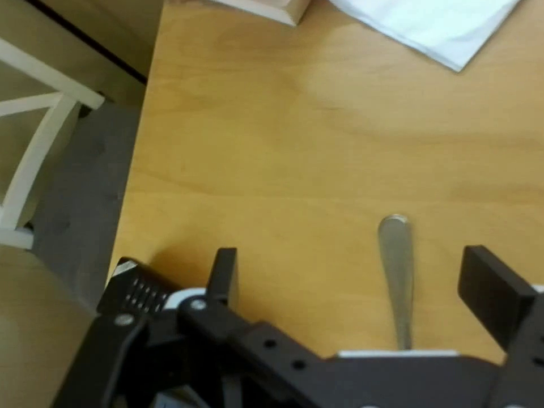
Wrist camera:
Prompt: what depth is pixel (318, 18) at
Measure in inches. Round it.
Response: 14in

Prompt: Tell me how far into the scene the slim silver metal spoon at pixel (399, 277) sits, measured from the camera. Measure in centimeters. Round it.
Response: 28cm

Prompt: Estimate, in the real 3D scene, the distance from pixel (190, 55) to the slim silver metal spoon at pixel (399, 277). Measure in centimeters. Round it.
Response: 29cm

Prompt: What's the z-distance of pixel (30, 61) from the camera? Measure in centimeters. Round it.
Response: 76cm

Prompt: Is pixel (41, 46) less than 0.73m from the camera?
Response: no

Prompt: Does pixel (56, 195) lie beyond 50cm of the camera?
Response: yes

